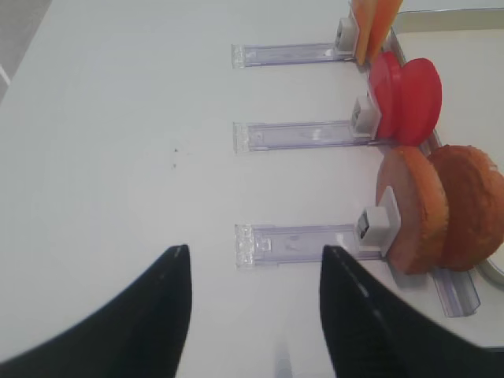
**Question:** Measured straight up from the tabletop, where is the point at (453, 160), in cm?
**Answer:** 8.5 centimetres

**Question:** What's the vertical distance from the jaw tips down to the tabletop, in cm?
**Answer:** 20.3 centimetres

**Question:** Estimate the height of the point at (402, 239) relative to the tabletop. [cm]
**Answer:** 5.5 centimetres

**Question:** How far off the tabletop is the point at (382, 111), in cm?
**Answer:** 4.6 centimetres

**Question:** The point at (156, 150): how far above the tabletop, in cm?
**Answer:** 0.0 centimetres

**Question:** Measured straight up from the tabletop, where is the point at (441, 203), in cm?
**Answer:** 9.8 centimetres

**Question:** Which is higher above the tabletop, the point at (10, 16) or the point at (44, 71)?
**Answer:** The point at (10, 16)

